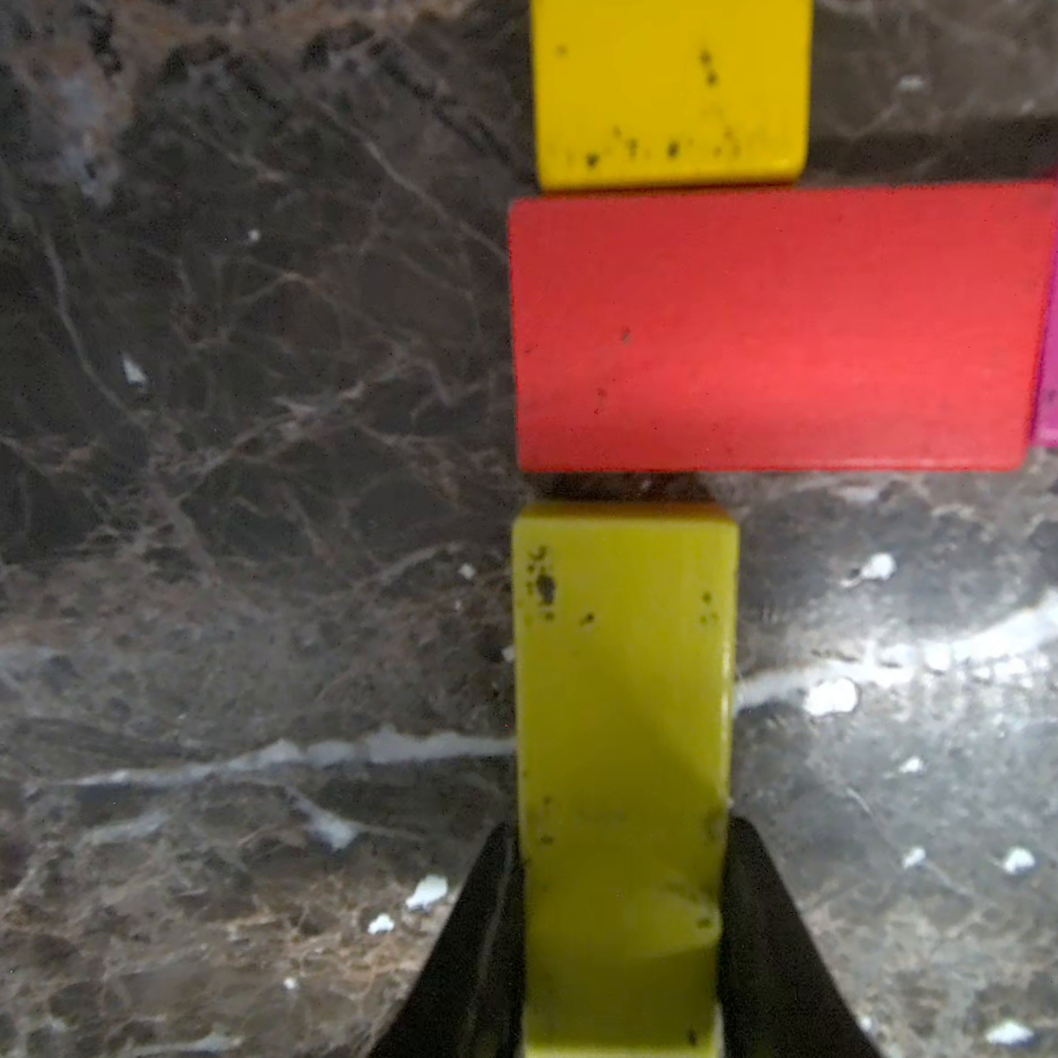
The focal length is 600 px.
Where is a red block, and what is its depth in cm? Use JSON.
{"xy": [744, 329], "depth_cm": 6.9}
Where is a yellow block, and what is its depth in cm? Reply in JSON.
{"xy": [673, 76], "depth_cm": 6.4}
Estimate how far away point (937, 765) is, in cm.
9.5
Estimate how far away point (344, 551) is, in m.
0.09
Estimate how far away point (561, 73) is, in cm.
6.5
